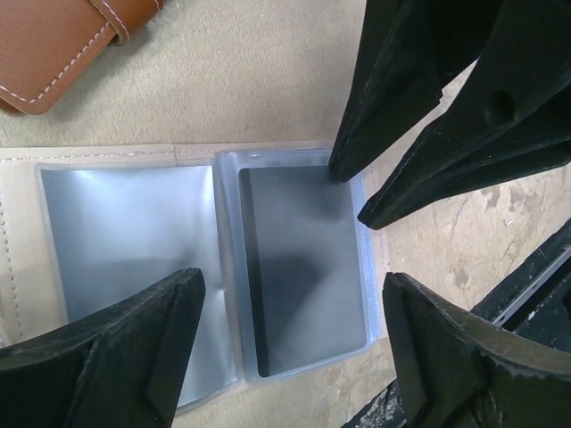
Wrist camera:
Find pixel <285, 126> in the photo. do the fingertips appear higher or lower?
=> Lower
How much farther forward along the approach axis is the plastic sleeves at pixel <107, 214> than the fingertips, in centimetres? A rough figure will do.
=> 1 centimeter
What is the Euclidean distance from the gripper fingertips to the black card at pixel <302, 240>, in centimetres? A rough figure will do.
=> 2 centimeters
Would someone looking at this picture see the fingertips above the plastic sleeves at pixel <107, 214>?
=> No
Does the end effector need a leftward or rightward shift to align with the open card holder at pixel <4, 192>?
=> Left
